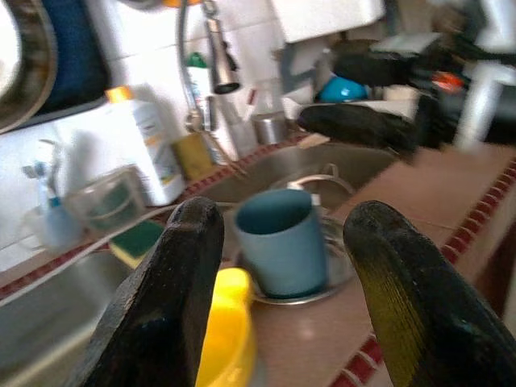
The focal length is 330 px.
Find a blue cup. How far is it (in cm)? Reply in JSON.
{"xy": [280, 240], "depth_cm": 27.5}
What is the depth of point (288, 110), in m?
0.807
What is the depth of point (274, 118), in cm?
79.8
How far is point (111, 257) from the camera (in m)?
0.558
